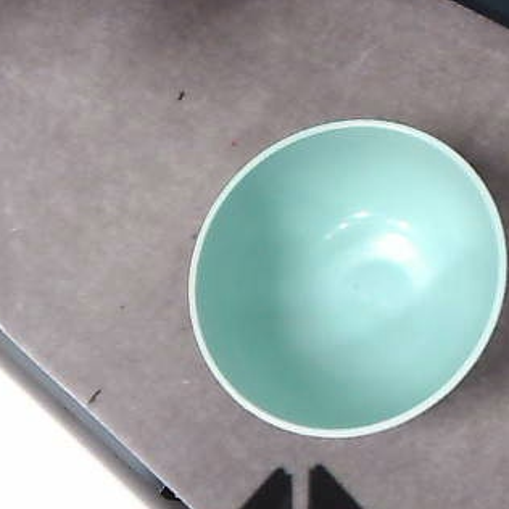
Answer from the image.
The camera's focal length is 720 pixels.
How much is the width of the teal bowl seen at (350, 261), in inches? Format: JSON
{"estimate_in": 4.9}
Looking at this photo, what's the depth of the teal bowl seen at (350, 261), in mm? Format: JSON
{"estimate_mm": 325}
